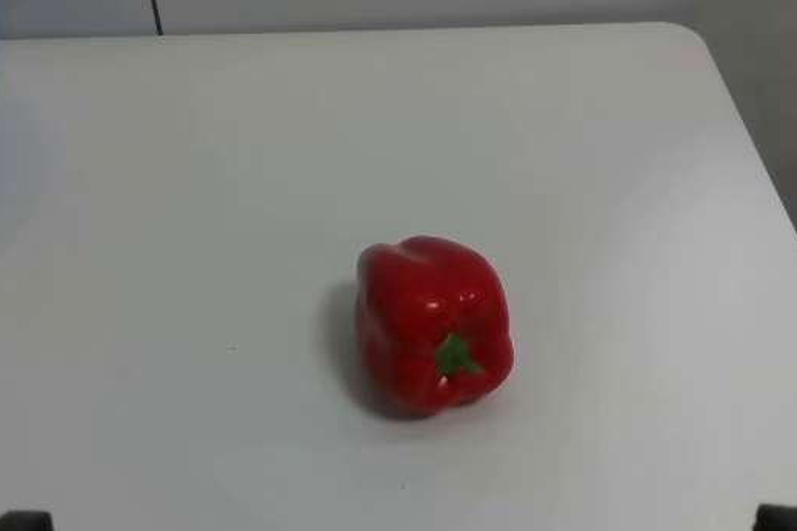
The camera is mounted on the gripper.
Question: gripper aperture needed for the bell pepper? No need to be exact.
Answer: ~74 mm

Question: i need the depth for the bell pepper
No need to be exact.
Answer: ~418 mm

